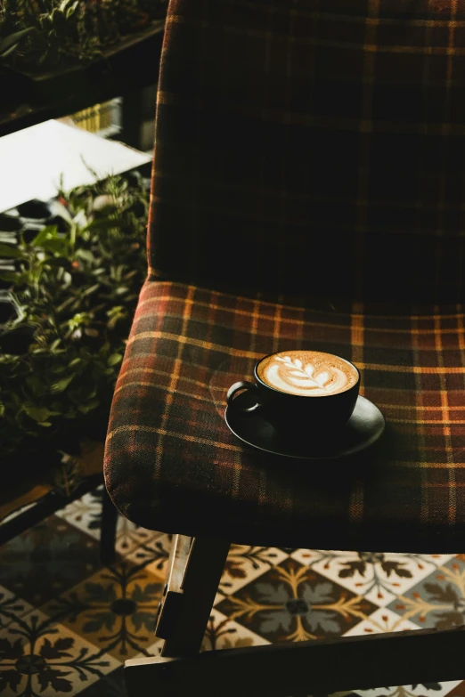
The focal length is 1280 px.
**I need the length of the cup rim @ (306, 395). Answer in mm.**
about 101 millimetres

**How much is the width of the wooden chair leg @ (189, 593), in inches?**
about 2.0 inches

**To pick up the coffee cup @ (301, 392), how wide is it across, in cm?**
about 8.3 centimetres

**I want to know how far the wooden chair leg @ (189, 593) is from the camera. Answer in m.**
about 1.285 metres

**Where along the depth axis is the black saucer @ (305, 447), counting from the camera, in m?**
about 1.229 metres

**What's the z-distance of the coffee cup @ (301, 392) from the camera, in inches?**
about 48.5 inches

